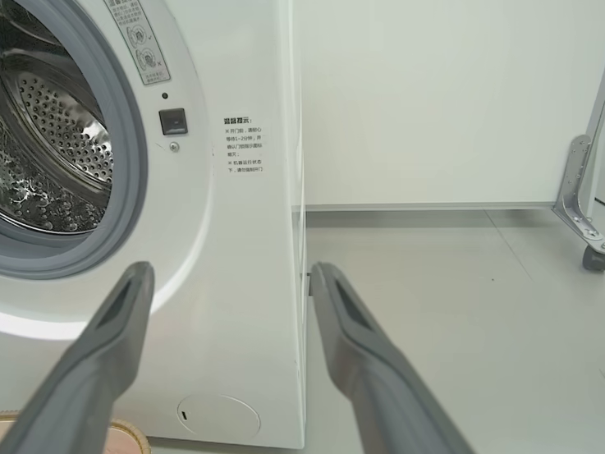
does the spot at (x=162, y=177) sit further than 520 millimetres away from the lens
no
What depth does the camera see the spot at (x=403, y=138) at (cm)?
89 centimetres
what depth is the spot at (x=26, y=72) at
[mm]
571 millimetres
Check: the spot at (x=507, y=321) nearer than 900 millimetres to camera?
yes
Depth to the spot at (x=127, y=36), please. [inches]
11 inches
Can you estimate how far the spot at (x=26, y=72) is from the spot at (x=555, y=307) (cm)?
97 centimetres
